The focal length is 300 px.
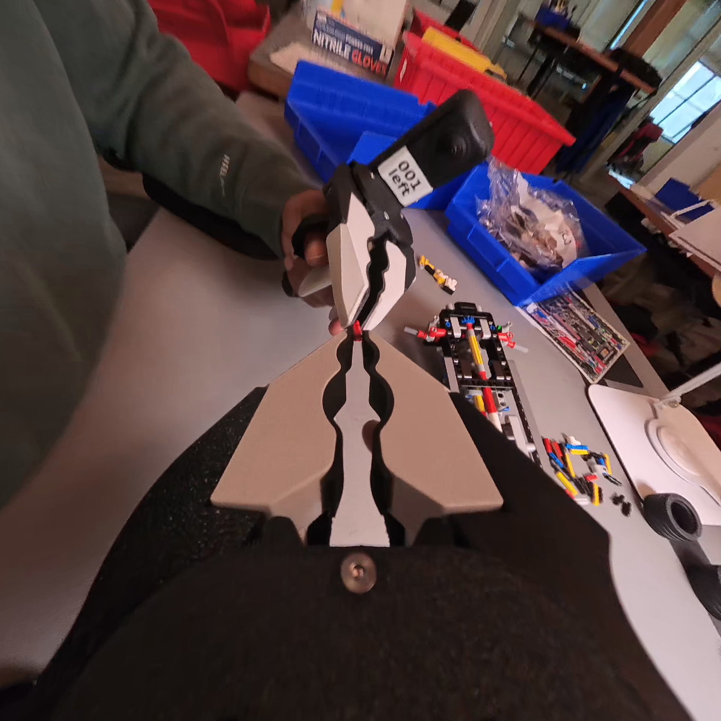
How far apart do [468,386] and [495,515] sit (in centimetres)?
21.7

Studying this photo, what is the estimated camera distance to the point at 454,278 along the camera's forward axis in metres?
0.455

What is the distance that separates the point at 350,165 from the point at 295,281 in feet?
0.317

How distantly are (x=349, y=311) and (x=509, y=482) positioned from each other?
0.113m

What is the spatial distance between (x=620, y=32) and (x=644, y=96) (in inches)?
182.19

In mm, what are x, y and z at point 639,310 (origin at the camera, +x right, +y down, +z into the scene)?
(1492, -268, 1618)

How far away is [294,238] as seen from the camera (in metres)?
0.208

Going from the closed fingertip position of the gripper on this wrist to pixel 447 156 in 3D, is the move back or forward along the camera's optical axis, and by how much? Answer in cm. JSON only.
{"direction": "forward", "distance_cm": 6.4}

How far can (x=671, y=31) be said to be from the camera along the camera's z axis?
4081 millimetres

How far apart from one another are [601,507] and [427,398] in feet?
1.094

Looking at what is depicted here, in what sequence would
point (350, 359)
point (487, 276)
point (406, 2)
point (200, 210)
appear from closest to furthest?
point (350, 359) < point (200, 210) < point (487, 276) < point (406, 2)

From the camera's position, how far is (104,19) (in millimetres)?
239

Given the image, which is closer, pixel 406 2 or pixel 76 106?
pixel 76 106

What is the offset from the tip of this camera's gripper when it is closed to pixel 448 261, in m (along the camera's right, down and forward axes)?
(0.139, -0.141, 0.323)

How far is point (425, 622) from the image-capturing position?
44mm

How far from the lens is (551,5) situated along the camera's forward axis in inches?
105.90

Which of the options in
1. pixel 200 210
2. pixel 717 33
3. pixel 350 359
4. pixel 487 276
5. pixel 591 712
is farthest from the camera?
pixel 717 33

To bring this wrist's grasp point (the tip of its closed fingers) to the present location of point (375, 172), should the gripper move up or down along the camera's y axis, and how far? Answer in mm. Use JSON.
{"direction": "up", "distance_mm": 138}

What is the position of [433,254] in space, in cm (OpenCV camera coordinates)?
(11.5, -16.6, 47.4)

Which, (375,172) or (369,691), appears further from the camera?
(375,172)

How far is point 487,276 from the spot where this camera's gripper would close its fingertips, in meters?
0.416

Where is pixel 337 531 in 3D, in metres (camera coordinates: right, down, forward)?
(-0.016, 0.119, 0.211)

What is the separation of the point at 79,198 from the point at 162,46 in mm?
192

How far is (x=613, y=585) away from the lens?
0.052 meters

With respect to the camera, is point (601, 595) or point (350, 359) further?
point (350, 359)

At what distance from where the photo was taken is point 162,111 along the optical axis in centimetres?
28.6

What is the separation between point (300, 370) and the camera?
0.342 feet
